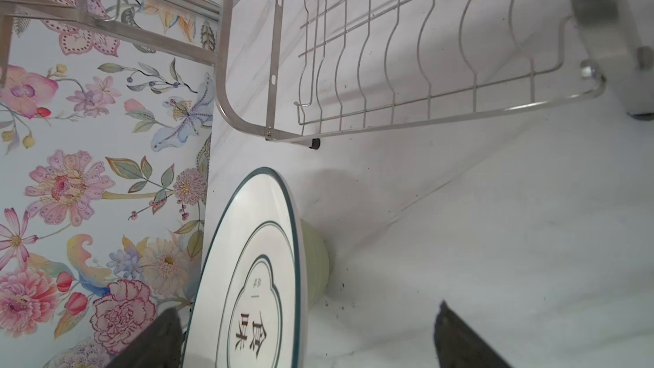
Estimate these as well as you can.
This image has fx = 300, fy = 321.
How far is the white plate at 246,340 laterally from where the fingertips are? Should be 1.4 inches left.
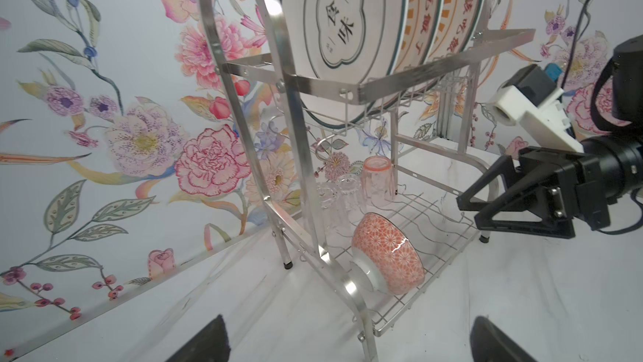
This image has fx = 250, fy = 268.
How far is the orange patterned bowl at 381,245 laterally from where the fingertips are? Should be 1.6 inches right.
